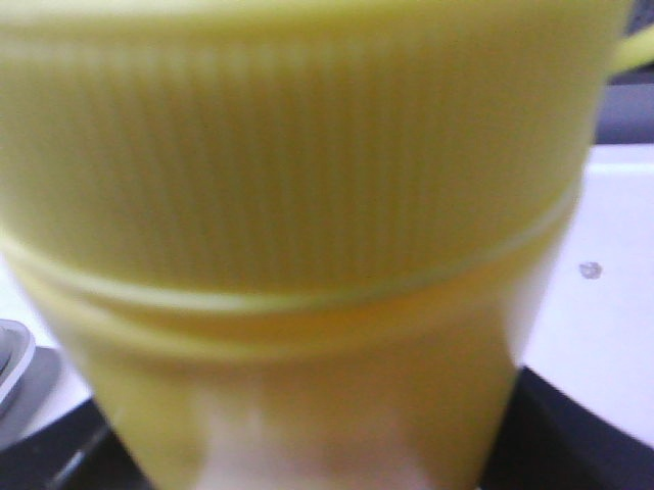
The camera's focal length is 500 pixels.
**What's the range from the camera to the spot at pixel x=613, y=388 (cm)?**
17.6 centimeters

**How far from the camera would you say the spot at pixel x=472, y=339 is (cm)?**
11.1 centimeters

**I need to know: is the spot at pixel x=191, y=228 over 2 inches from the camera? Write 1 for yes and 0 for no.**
1

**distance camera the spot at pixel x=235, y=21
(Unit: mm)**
77 millimeters

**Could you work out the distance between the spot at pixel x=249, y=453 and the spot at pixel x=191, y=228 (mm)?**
36 millimeters

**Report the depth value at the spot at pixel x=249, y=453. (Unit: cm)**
6.9 centimeters

